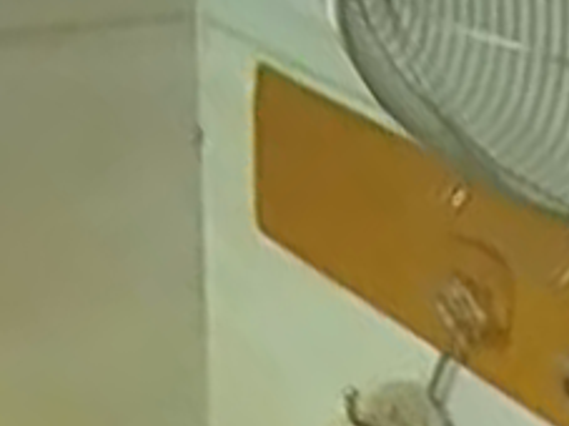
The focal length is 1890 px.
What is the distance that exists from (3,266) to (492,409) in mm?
207

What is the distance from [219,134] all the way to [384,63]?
235 mm

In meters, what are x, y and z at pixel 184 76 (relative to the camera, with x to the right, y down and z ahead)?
(-0.036, -0.050, 0.714)

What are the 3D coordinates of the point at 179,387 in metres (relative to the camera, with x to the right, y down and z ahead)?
(-0.042, 0.070, 0.770)

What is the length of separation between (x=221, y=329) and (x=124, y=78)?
100 millimetres

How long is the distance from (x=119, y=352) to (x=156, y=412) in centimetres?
3.6

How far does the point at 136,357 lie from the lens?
0.756 meters

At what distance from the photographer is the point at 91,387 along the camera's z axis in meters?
0.751

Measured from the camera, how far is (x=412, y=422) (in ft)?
1.922

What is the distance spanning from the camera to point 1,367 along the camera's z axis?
72.9 centimetres

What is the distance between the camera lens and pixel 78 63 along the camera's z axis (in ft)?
2.385

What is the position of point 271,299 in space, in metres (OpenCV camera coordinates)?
(-0.005, 0.032, 0.716)

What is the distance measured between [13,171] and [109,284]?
0.060m

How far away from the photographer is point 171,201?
74.5 cm

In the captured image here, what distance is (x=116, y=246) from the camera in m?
0.742

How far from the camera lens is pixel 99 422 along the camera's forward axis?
0.763m

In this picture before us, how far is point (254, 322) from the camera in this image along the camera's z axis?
72.2 centimetres
